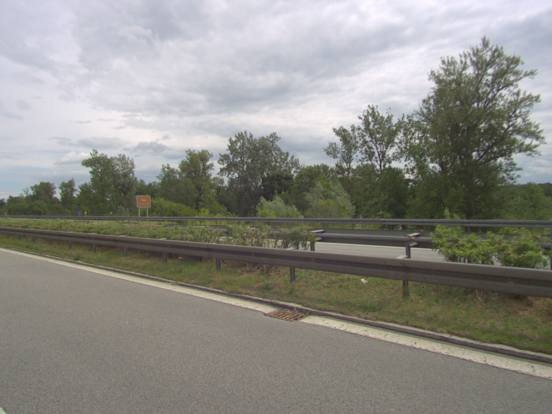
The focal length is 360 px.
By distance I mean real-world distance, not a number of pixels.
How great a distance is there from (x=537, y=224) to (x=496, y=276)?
14.7m

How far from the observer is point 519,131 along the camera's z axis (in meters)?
38.9

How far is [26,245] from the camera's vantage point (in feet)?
46.3

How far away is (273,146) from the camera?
236ft

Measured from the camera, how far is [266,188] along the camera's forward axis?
63.4 m

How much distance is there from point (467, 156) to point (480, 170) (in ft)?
12.7

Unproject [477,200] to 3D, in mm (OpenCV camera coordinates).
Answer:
(22238, -743, 42209)

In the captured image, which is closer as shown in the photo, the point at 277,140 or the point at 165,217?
the point at 165,217

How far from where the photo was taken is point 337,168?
66198 millimetres

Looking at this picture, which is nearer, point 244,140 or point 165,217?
point 165,217

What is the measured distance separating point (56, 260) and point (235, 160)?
56.3 m

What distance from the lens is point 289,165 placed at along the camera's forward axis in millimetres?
66443

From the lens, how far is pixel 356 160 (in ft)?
197

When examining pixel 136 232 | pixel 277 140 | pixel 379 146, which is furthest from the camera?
pixel 277 140

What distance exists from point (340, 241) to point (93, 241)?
7493mm

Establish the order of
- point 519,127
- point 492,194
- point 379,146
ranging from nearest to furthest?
point 519,127, point 492,194, point 379,146

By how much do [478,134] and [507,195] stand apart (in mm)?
6760

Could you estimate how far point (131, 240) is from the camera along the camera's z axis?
9203 millimetres

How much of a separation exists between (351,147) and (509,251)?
62.6 metres

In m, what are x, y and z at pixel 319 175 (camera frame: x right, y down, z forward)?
(6.03, -4.27, 51.42)

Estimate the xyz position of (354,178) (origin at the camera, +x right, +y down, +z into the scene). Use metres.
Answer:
(14.01, -5.00, 66.89)

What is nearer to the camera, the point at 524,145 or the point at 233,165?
the point at 524,145

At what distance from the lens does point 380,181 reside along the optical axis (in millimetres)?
63585
